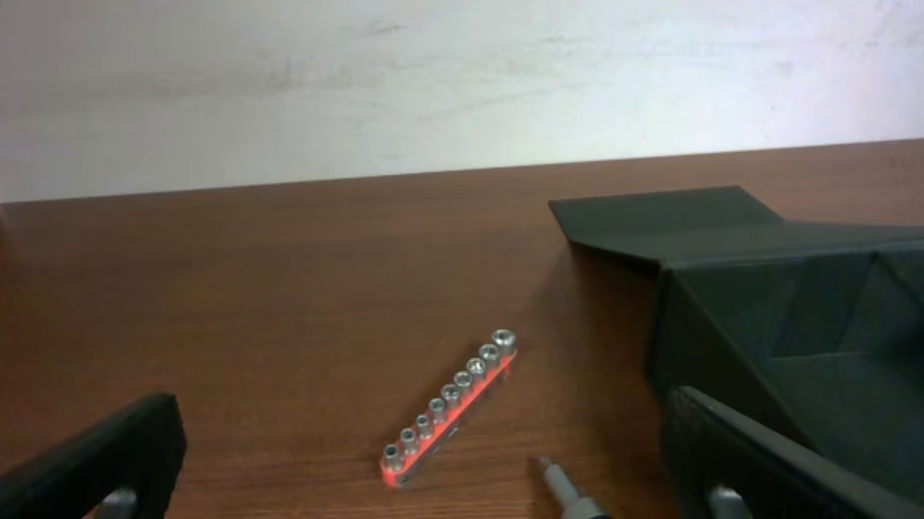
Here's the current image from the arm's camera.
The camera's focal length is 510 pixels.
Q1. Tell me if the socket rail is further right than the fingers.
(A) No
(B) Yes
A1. B

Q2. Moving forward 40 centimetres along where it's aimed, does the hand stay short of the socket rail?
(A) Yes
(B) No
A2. B

